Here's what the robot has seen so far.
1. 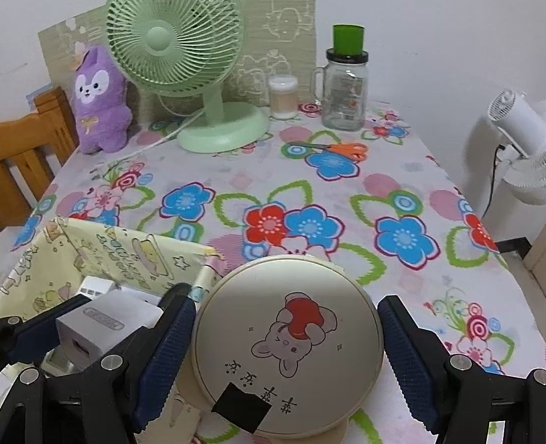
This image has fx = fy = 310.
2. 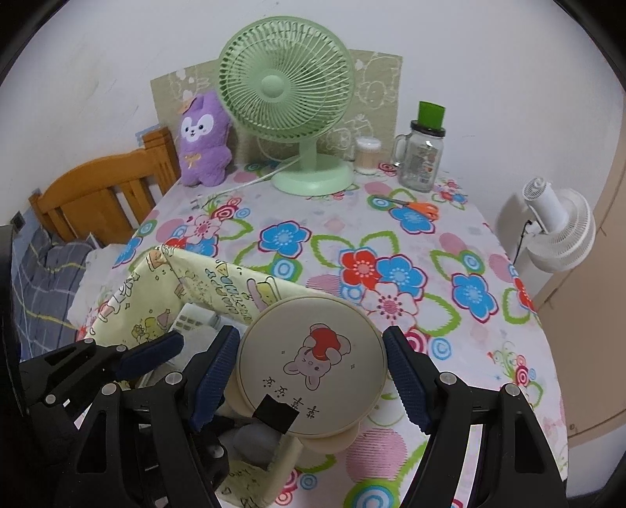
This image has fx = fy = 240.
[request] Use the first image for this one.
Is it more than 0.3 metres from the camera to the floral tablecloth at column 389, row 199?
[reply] Yes.
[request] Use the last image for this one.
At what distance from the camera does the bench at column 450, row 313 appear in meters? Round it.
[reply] Roughly 0.26 metres.
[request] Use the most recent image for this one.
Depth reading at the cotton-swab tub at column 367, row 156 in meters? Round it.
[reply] Roughly 0.46 metres.
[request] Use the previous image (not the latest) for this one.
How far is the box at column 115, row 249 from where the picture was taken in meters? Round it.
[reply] Roughly 0.25 metres.
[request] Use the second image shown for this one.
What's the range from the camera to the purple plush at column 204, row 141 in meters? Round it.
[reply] Roughly 0.42 metres.
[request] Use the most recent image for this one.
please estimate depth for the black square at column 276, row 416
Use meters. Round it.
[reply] Roughly 0.09 metres.
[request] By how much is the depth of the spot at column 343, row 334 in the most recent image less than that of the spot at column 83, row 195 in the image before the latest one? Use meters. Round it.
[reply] 0.33 metres.
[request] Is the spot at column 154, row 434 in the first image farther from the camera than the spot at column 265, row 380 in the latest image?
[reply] Yes.
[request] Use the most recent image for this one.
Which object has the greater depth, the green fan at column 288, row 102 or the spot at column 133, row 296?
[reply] The green fan at column 288, row 102.
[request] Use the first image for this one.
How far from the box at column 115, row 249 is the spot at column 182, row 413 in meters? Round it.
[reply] Roughly 0.15 metres.
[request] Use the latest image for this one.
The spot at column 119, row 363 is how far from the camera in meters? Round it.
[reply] Roughly 0.10 metres.
